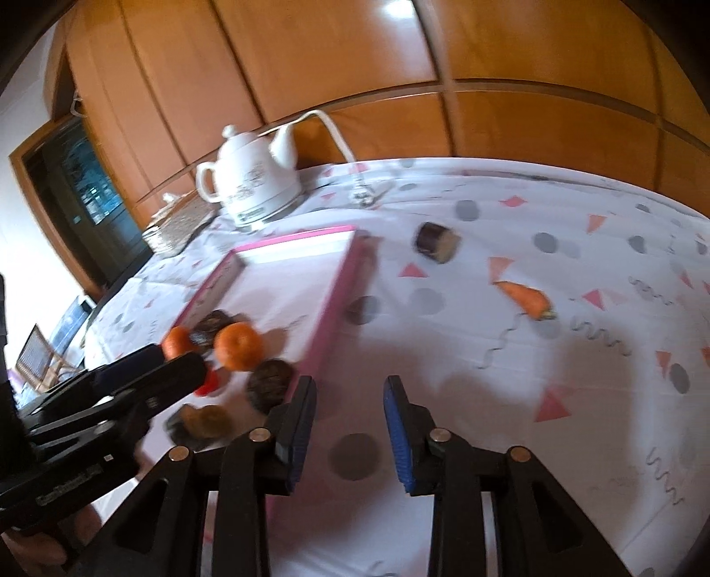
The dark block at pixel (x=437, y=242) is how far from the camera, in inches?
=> 9
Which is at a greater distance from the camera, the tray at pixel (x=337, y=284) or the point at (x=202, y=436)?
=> tray at pixel (x=337, y=284)
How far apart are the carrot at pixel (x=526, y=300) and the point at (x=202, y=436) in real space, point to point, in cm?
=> 27
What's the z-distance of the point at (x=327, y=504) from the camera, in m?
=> 0.13
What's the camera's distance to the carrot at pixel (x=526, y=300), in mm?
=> 181
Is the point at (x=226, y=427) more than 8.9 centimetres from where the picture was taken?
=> yes
